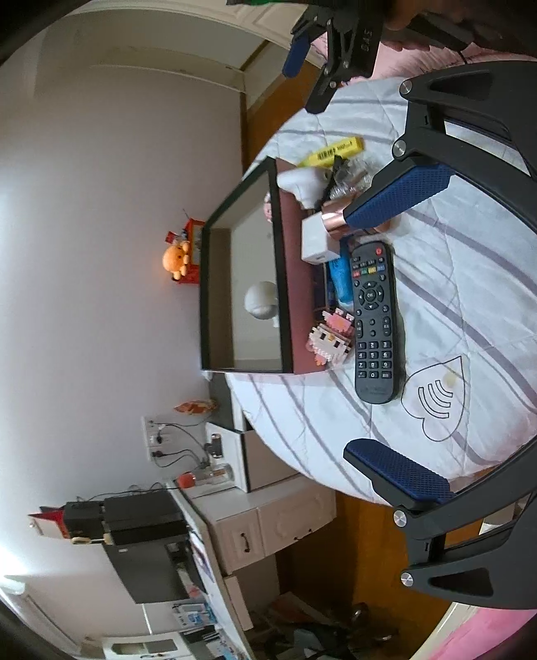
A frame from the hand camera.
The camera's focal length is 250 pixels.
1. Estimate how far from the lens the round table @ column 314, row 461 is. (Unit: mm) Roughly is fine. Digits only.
288
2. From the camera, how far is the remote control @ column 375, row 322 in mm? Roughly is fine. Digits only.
215
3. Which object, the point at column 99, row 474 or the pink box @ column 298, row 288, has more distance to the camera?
point at column 99, row 474
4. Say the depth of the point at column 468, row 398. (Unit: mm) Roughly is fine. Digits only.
149
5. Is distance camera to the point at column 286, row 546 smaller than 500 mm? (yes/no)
no
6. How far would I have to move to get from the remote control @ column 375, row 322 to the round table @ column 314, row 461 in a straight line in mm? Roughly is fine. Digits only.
188
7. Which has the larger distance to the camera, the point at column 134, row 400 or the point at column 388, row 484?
point at column 134, row 400
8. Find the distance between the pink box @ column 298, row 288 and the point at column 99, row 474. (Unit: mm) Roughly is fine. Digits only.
1366
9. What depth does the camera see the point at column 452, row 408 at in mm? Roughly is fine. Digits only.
160
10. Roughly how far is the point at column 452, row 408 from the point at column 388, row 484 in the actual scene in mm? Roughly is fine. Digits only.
137
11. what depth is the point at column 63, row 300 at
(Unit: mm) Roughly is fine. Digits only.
989
